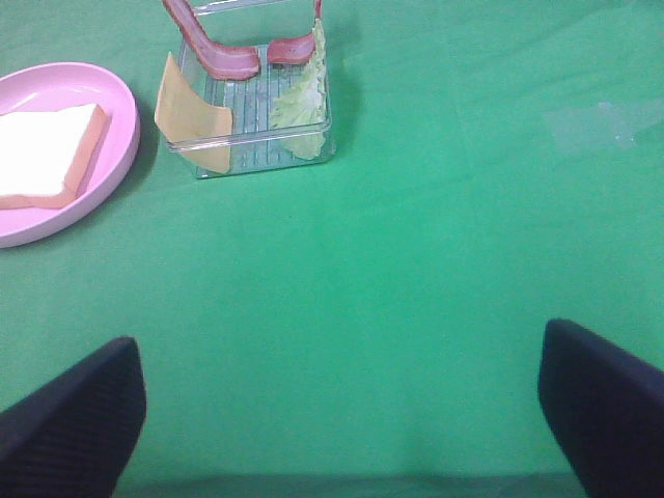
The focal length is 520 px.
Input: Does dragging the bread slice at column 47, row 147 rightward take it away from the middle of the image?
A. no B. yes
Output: A. no
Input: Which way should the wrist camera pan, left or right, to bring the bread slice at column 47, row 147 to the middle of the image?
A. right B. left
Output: B. left
